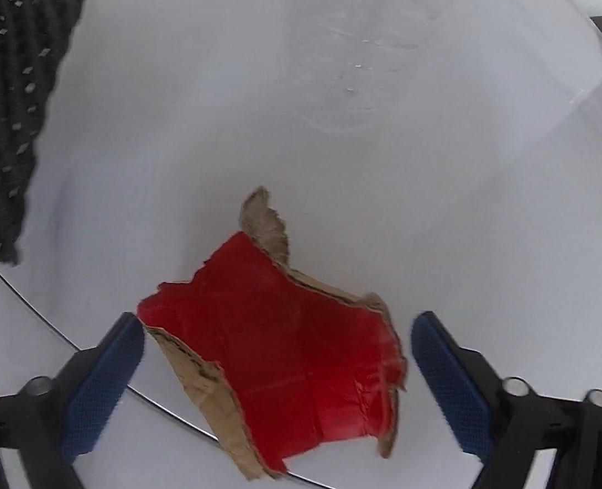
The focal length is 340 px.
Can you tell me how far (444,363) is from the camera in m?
0.087

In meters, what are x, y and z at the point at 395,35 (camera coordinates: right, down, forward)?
(0.066, -0.137, 0.190)

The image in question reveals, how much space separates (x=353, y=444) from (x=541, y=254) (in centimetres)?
14.0

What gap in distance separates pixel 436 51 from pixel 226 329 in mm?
217

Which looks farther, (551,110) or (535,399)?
(551,110)

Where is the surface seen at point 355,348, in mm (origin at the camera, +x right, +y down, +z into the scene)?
(15, 28, 89)

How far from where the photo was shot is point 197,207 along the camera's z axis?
5.43 inches

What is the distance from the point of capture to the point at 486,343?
5.47 inches

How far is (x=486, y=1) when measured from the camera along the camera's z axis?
0.239 m

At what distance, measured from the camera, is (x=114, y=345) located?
0.085 metres

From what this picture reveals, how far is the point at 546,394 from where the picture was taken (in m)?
0.135

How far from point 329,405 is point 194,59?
17.7cm

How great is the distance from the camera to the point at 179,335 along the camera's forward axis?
0.294 ft

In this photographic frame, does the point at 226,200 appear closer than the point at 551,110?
Yes

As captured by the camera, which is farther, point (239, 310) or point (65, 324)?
point (65, 324)

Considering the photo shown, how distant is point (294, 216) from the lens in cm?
14.3

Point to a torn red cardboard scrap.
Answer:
[294, 373]

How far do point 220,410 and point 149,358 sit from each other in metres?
0.048
